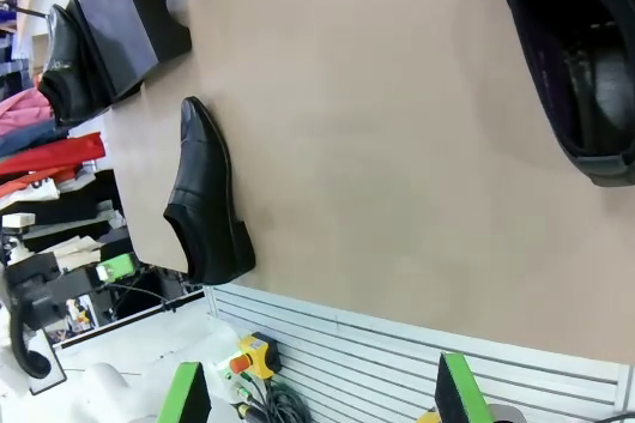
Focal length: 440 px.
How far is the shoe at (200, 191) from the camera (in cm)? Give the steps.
Real size: about 9.0 cm
Edges: (169, 200), (230, 184)
Size in the image = sqrt((230 - 169)^2 + (200 - 184)^2) = 63 px
Depth = focal length * real size / size in the image = 440 * 9.0 / 63 = 62.9 cm
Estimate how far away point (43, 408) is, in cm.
101.3
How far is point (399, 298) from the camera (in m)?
0.441
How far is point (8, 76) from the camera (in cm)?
600.4
